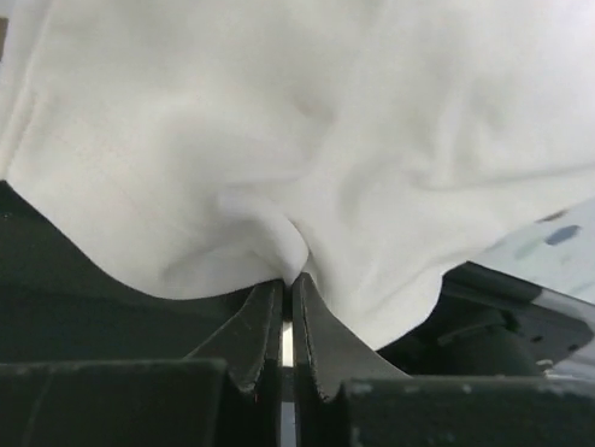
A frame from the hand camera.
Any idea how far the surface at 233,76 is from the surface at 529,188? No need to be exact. Approximately 5 in
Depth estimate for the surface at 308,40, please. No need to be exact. Approximately 5 in
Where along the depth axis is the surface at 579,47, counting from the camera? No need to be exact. Approximately 6 in
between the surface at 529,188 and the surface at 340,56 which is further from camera The surface at 529,188
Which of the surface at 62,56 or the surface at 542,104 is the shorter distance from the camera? The surface at 62,56
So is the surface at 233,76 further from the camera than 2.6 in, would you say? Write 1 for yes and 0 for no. 1
